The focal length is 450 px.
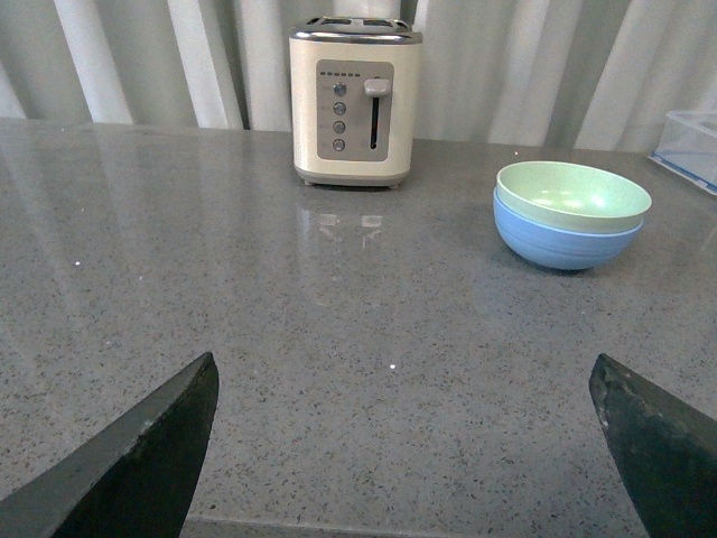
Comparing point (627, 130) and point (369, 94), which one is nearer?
point (369, 94)

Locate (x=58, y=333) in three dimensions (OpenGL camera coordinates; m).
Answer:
(-0.218, -0.042, -0.322)

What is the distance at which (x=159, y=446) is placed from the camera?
75 mm

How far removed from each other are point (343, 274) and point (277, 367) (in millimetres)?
128

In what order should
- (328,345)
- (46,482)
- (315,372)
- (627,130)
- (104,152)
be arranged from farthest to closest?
(627,130) → (104,152) → (328,345) → (315,372) → (46,482)

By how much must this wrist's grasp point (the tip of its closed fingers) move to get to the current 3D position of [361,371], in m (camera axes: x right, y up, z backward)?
(-0.007, -0.043, -0.200)

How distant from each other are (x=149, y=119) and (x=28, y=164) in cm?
25.2

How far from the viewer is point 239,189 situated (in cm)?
56.4

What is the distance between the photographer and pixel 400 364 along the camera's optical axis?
31.0cm

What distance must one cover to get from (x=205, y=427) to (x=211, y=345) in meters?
0.238

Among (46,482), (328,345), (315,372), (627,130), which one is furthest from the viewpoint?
(627,130)

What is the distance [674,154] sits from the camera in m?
0.699

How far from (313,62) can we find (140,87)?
47.3cm

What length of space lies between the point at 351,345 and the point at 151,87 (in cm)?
71.3

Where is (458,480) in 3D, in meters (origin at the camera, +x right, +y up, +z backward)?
(0.054, -0.109, -0.237)

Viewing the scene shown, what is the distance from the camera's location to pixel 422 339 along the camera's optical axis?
13.15 inches

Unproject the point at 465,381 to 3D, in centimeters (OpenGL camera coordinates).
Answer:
(7.2, -7.1, -29.8)

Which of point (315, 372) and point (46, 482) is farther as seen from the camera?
point (315, 372)

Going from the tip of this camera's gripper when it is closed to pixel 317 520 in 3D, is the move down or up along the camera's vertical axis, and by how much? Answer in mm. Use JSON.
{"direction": "down", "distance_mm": 98}

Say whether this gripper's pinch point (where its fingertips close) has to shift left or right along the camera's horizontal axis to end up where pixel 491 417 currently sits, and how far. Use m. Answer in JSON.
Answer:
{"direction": "right", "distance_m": 0.073}

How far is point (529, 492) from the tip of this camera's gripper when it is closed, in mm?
179

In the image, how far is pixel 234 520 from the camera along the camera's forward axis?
0.215m

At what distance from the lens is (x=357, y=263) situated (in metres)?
0.422

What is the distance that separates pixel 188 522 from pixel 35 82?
2.901 ft

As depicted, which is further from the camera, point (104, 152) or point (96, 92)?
point (96, 92)

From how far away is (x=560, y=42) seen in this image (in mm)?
677

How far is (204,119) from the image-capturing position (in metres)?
0.803
